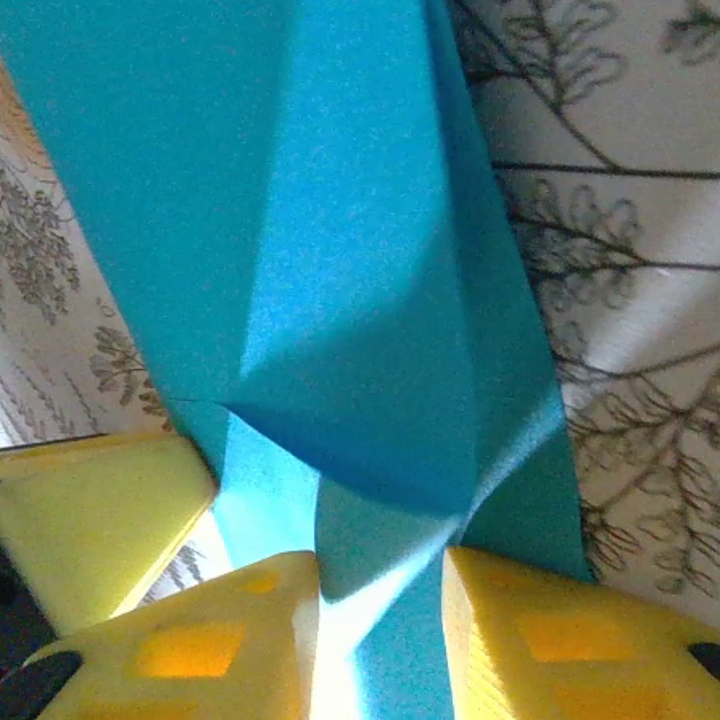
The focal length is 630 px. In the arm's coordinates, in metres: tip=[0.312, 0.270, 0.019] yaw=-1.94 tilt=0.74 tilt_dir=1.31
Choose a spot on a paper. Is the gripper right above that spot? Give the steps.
Paper: at (337, 195)
Going straight down, the gripper lands at: (405, 556)
Offset right in the image ~ -0.010 m
Offset up in the image ~ 0.055 m
Image right, in the arm's axes = (cos(yaw), sin(yaw)) = (cos(-1.94), sin(-1.94)) = (-0.361, -0.933)
Image up, in the arm's axes = (-sin(yaw), cos(yaw)) = (0.933, -0.361)
Move = offset right * image right + offset up * image up = -0.010 * (-0.361, -0.933) + 0.055 * (0.933, -0.361) = (0.055, -0.011) m
New position = tip + move = (0.312, 0.270) + (0.055, -0.011) = (0.367, 0.259) m
Length of the move = sqrt(0.055**2 + (-0.011)**2) = 0.056 m
Lined up (within 0.02 m)? 0.056 >= 0.02, so no
